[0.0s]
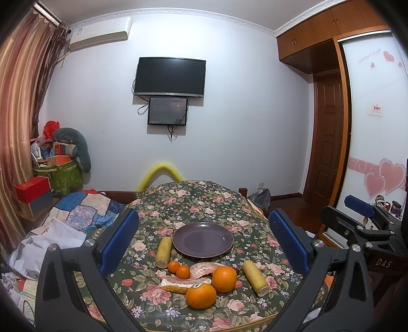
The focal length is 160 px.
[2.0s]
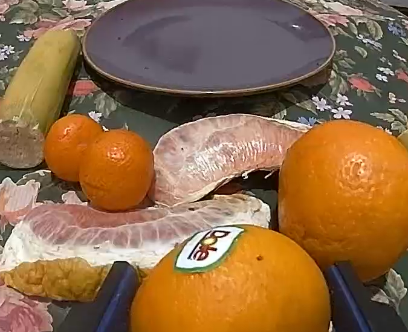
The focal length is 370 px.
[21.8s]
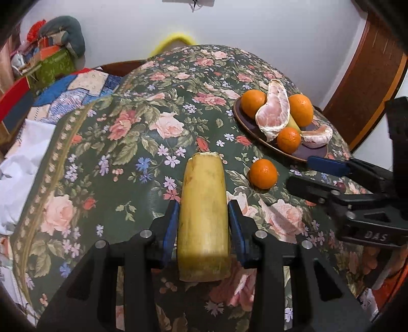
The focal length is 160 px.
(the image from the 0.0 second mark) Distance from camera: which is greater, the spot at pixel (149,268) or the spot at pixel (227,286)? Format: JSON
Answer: {"result": "spot at pixel (149,268)"}
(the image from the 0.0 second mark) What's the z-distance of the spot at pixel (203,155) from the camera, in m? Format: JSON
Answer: {"result_m": 1.74}
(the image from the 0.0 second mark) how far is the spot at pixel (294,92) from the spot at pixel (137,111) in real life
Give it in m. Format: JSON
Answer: {"result_m": 2.10}
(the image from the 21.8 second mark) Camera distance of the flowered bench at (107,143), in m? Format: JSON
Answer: {"result_m": 0.17}
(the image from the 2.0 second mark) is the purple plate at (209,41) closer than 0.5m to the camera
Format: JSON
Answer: {"result": true}
